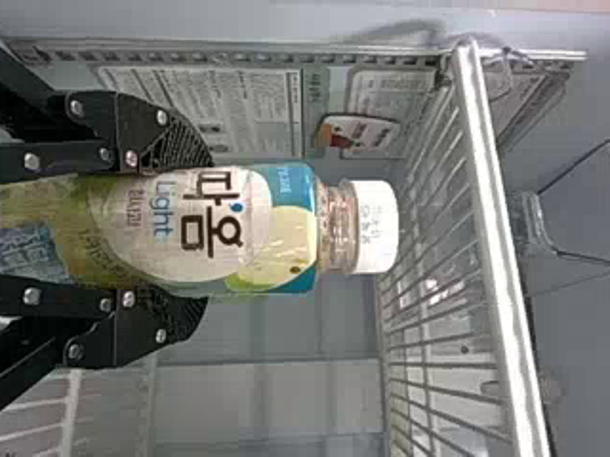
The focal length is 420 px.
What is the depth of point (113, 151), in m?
0.13
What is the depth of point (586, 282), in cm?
42.9
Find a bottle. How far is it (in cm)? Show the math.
Pixel: (223, 231)
Opposite edges: (195, 171), (200, 296)
Size in the image = √((200 - 195)² + (296 - 171)²) = 125 px
True size ≈ 4.7 cm
Distance = focal length · true size / size in the image = 420 · 4.7 / 125 = 15.8 cm
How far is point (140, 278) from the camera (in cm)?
14.9
